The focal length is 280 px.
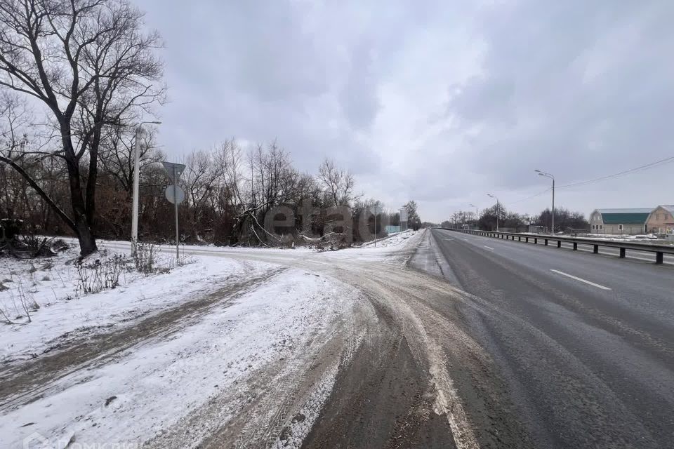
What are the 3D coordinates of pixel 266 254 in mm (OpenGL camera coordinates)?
(-4014, -1697, -16125)

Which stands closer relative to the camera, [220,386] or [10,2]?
[220,386]

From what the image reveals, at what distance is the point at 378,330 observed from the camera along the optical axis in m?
4.20

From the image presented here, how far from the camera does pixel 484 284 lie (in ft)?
24.4

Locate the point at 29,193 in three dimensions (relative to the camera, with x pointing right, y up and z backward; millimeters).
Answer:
(-20705, 2054, -19062)

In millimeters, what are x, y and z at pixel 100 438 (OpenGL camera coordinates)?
(-1711, -1548, -2053)

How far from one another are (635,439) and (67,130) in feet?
64.8

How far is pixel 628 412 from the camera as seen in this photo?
2320 mm

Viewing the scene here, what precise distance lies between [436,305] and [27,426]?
5451 mm

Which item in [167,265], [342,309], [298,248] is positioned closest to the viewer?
[342,309]

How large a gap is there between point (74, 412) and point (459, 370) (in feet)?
11.6

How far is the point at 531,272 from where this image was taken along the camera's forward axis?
362 inches

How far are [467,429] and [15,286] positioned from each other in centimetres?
1131

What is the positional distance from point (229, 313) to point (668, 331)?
21.9 feet

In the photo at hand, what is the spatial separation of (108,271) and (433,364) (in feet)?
33.0

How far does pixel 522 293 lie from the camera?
21.0ft

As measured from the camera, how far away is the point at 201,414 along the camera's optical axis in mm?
2334

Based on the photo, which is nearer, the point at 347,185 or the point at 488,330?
the point at 488,330

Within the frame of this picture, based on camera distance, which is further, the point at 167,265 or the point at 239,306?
the point at 167,265

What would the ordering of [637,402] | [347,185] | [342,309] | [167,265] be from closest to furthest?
[637,402] < [342,309] < [167,265] < [347,185]

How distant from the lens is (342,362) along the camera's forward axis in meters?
3.23

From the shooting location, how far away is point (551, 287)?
22.9 feet

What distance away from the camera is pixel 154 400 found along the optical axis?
2.49 meters
